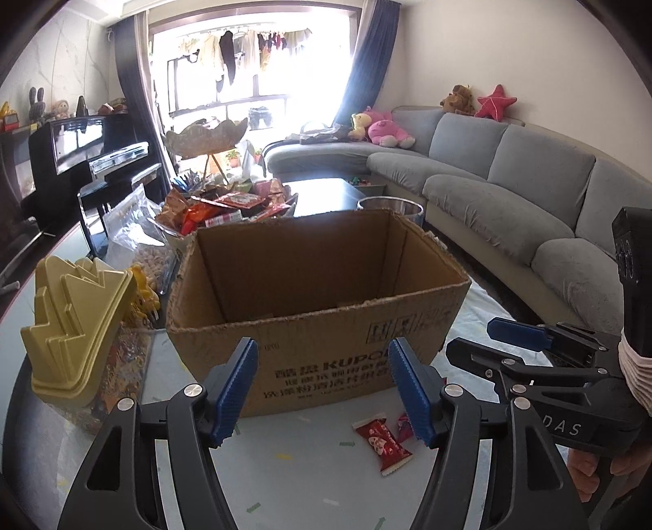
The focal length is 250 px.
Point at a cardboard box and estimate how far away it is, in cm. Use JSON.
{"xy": [322, 289], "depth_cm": 33.2}
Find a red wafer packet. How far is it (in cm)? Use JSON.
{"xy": [372, 429], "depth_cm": 20.5}
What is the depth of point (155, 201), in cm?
186.3
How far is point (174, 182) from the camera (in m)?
0.688
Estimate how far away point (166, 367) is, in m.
0.269
